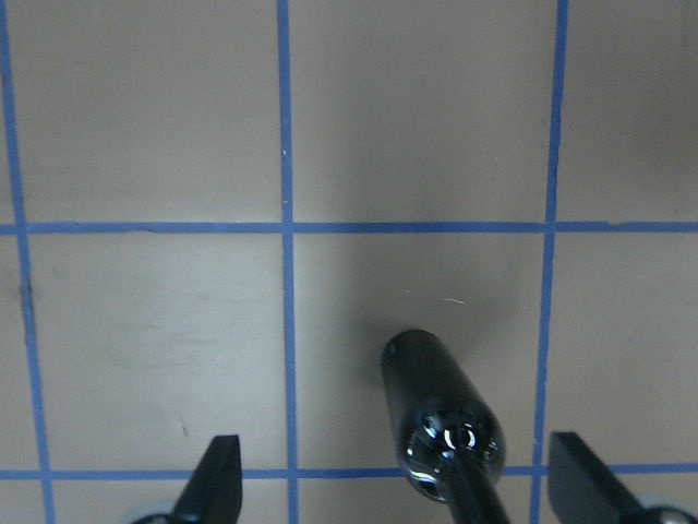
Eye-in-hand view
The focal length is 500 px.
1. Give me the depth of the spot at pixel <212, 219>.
458 mm
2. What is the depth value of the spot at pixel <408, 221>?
461 mm
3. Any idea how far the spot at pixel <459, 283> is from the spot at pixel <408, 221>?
76 mm
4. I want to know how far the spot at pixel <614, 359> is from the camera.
484 mm
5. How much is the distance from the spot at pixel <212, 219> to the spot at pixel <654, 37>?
426 mm
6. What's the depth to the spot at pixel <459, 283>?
470 mm
